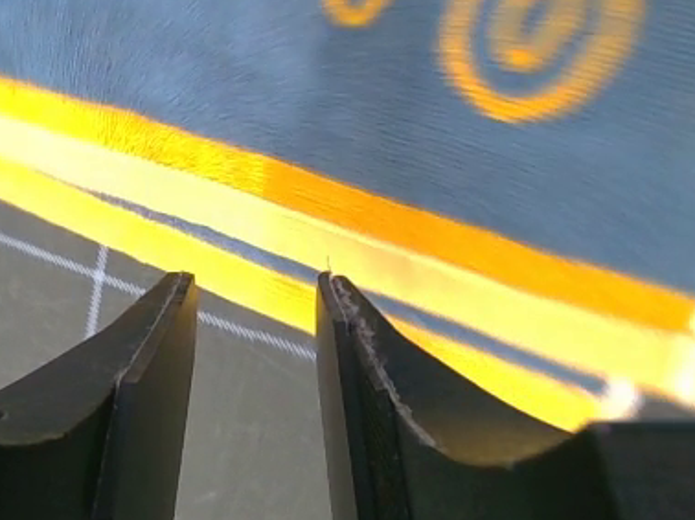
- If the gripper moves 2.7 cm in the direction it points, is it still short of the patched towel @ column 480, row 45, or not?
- Yes
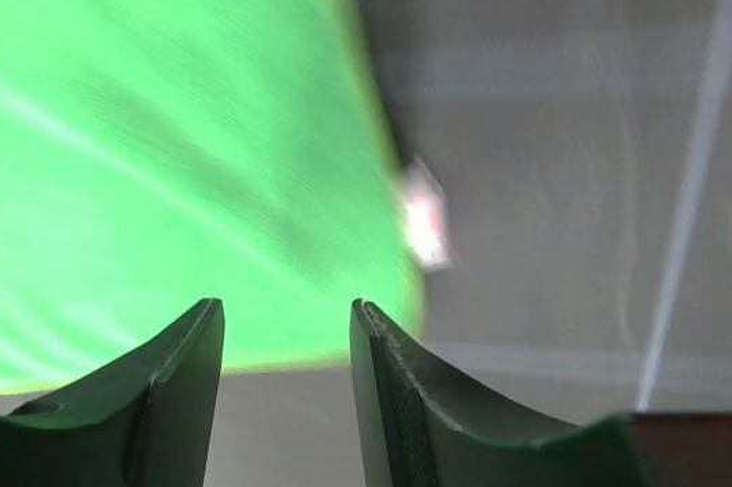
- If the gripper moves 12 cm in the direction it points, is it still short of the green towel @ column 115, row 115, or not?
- No
